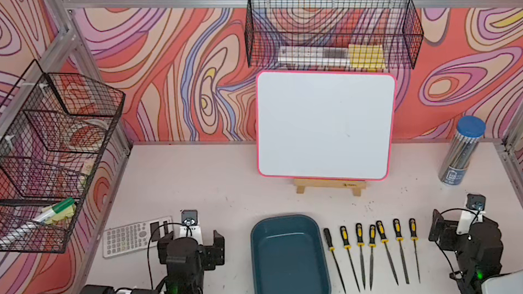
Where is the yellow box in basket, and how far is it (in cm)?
(362, 58), 83.8 cm
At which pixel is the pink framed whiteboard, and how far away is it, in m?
(310, 124), 1.026 m
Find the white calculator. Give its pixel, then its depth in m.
(124, 238), 0.999 m
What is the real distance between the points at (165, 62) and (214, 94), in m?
0.149
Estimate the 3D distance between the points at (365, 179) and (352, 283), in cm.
27.8
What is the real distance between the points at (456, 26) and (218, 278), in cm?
84.1
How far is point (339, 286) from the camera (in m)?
0.933
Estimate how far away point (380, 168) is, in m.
1.072
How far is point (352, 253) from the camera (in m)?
0.988
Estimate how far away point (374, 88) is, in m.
0.990
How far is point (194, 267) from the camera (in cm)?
74.7
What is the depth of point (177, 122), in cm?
120.6
